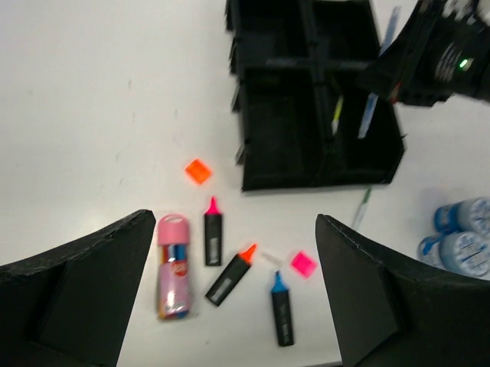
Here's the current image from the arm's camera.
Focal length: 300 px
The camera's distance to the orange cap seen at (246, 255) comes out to 16.7 inches.
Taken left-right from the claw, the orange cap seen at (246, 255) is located 0.3 inches to the right.
